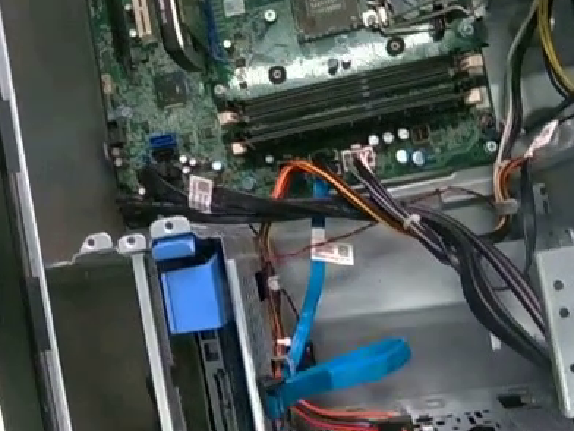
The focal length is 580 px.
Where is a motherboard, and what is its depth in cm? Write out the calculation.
Pixel: (280, 18)
Opposite edges: (95, 39), (480, 24)
Span in the image = √((480 - 95)² + (39 - 24)²) = 385 px
True span ≈ 25.3 cm
Distance = focal length × true span / span in the image = 580 × 25.3 / 385 = 38.1 cm
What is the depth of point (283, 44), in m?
0.38
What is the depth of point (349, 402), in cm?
38.7
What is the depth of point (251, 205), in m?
0.31
